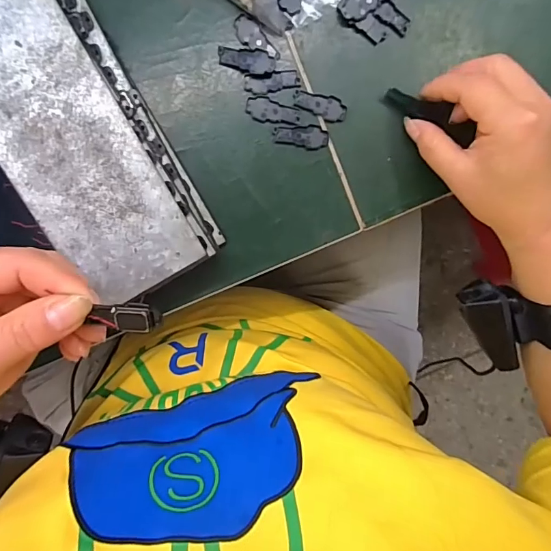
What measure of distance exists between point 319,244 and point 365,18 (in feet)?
0.52

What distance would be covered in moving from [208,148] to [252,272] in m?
0.09

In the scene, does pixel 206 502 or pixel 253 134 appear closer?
pixel 206 502

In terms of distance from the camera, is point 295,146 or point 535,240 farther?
point 295,146

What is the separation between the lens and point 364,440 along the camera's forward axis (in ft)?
0.81

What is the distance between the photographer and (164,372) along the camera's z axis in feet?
1.11

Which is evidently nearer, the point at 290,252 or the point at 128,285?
the point at 128,285

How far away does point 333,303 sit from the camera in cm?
50.5

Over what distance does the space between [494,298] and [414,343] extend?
246 millimetres

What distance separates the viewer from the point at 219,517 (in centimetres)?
22.9

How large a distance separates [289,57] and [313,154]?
0.223ft

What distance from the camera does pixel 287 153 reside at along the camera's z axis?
1.010 ft

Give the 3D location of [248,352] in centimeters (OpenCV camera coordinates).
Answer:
(-2.1, 6.1, 34.3)

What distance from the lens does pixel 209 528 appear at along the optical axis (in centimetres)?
22.6

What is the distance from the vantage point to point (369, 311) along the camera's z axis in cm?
50.3

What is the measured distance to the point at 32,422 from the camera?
277 millimetres

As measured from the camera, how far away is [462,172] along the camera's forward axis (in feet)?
0.93

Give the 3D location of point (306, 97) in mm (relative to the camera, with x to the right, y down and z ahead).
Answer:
(22, -126, 305)

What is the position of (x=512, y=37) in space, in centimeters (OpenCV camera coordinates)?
(17.1, -17.2, 31.2)

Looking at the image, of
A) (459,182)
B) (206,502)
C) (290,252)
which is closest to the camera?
(206,502)

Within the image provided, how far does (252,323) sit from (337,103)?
0.21m

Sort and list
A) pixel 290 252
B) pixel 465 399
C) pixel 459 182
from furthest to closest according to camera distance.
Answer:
pixel 465 399 > pixel 290 252 > pixel 459 182

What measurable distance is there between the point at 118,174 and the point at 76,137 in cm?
3.2
